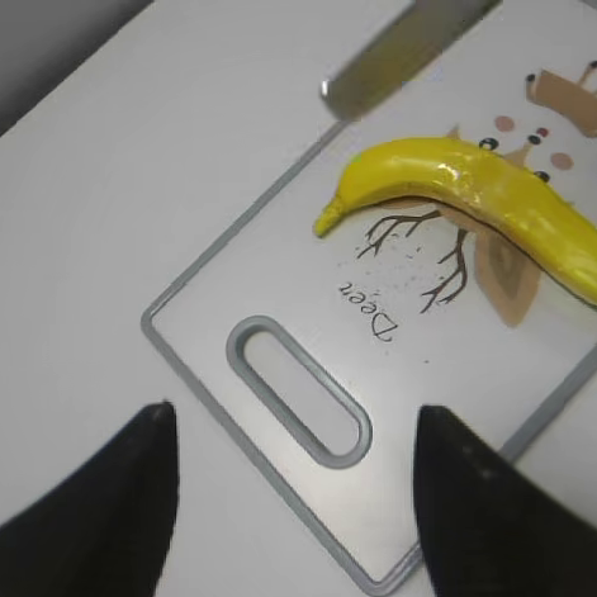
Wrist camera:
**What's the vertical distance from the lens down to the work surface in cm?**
37

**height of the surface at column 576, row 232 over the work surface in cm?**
4

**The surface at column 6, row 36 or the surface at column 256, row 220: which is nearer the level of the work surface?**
surface at column 256, row 220

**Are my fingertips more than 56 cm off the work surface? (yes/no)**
No

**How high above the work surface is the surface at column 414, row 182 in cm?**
3

